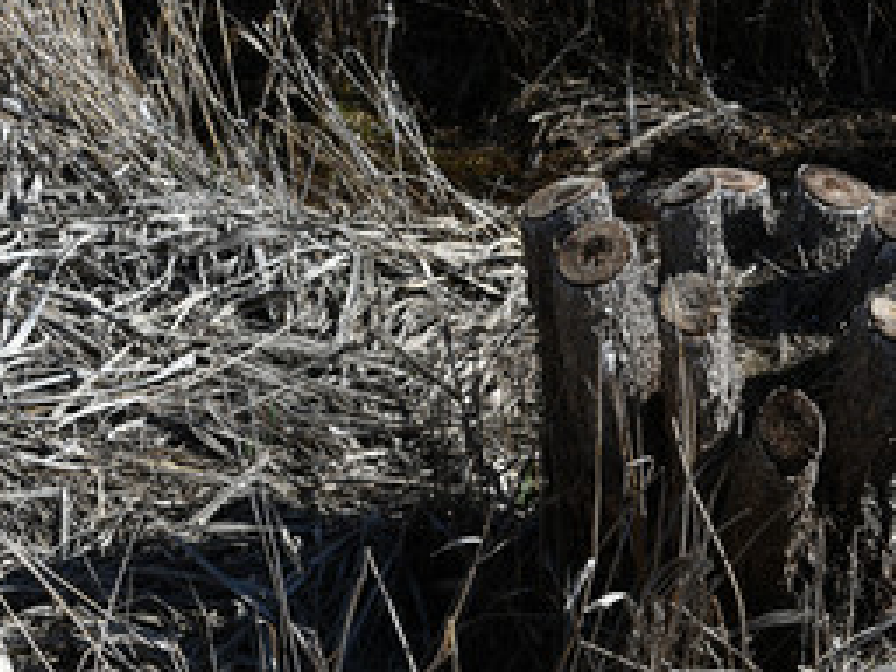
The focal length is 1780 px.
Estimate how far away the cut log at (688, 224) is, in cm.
198.7
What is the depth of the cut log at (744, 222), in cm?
216.6
